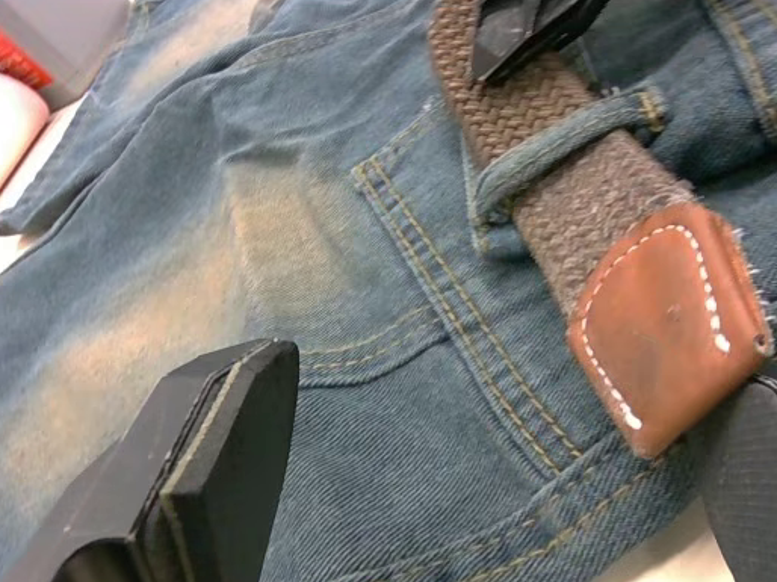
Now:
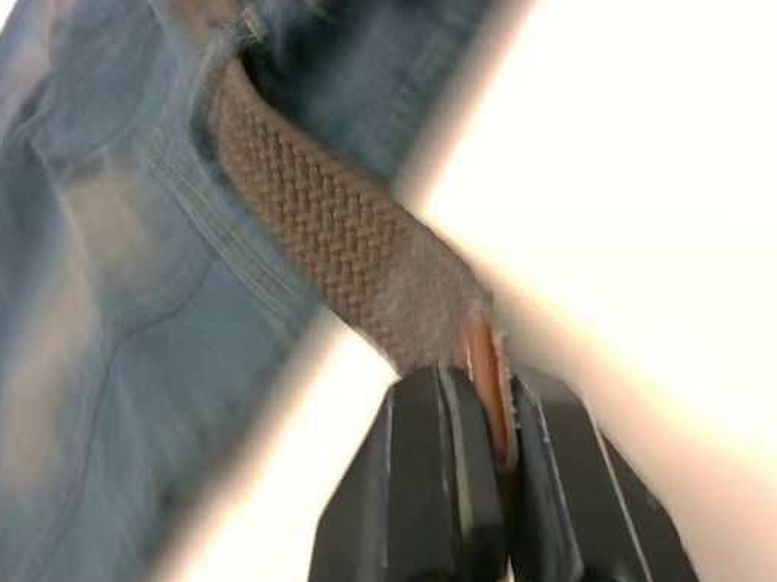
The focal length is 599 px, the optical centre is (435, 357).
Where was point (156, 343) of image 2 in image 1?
[314, 413]
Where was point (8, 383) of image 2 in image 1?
[58, 342]
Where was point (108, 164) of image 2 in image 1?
[302, 159]
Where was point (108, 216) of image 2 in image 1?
[277, 216]
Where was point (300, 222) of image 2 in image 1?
hidden
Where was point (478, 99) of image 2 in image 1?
out of view
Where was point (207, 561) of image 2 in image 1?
out of view
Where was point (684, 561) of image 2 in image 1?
on the gripper
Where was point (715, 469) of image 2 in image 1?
out of view
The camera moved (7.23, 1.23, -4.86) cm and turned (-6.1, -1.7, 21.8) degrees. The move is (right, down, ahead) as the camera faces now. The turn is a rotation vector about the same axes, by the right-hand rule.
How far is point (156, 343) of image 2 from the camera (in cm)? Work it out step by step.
Match in image 1: (314, 413)
Lens distortion: small
Corrected for the turn = (314, 413) rotated by (6.1, 1.7, -21.8) degrees = (350, 387)
Parallax in x = 350 - 156 = 194 px
Pixels from centre = 350 - 435 = -85 px
Depth = (focal length * move right - pixels from centre * move ahead) / parallax = (599 * 7.23 - (-85) * (-4.86)) / 194 = (4330.77 - 413.1) / 194 = 3917.67 / 194 = 20.2 cm
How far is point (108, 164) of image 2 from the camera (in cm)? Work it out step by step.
Match in image 1: (302, 159)
Lens distortion: small
Corrected for the turn = (302, 159) rotated by (6.1, 1.7, -21.8) degrees = (238, 152)
Parallax in x = 238 - 108 = 130 px
Pixels from centre = 238 - 435 = -197 px
Depth = (focal length * move right - pixels from centre * move ahead) / parallax = (599 * 7.23 - (-197) * (-4.86)) / 130 = (4330.77 - 957.42) / 130 = 3373.35 / 130 = 25.9 cm
